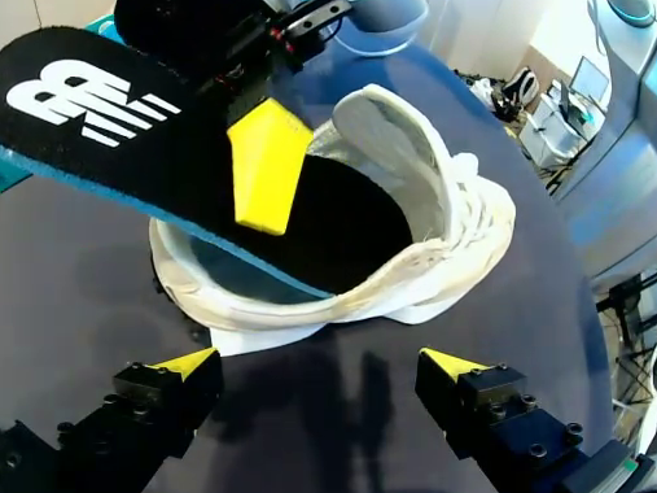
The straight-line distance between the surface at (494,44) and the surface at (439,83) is 240.6cm.
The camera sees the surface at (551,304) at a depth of 23.2cm.
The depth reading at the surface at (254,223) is 8.1cm.
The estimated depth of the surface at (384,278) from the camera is 11.8cm.
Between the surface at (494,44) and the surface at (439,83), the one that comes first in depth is the surface at (439,83).
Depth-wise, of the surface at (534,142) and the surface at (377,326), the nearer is the surface at (377,326).
